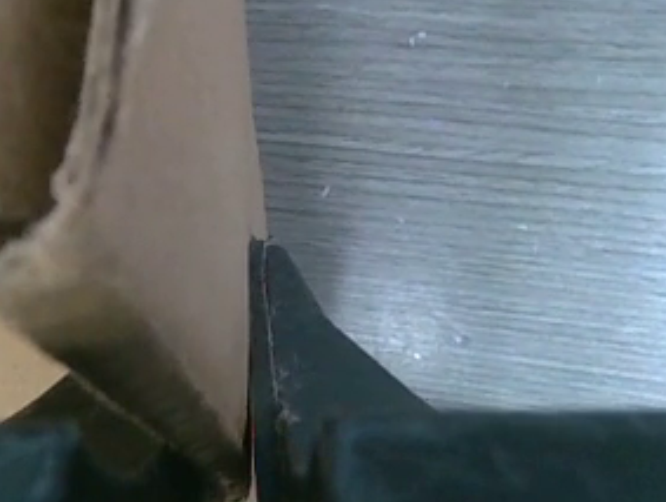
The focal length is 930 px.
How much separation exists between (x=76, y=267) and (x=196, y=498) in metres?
0.054

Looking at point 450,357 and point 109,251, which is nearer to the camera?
point 109,251

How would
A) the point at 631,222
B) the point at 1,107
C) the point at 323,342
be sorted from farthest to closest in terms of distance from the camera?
the point at 631,222, the point at 323,342, the point at 1,107

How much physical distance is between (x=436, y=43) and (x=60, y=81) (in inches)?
7.51

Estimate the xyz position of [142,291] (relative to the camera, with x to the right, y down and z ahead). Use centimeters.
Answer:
(-1.4, 0.3, 6.8)

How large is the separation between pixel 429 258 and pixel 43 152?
0.200 metres

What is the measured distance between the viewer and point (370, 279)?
25.8cm

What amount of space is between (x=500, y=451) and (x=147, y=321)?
3.9cm

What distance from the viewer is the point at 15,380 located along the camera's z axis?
22.1cm

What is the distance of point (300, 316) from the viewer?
0.360ft

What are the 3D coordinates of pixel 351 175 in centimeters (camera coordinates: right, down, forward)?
(0.5, -2.1, 25.3)

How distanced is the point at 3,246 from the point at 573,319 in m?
0.214

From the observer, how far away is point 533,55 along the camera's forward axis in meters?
0.240

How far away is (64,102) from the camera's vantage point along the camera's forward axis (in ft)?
0.207

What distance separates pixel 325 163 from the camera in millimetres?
253

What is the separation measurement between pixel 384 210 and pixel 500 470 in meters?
0.220

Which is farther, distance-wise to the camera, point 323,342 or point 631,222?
point 631,222

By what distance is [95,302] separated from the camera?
61mm

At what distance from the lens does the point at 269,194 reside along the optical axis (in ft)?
0.843

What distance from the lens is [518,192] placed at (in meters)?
0.247

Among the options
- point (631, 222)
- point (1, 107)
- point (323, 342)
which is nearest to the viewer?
point (1, 107)

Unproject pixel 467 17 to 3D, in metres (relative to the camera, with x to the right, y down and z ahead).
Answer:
(0.035, -0.061, 0.240)
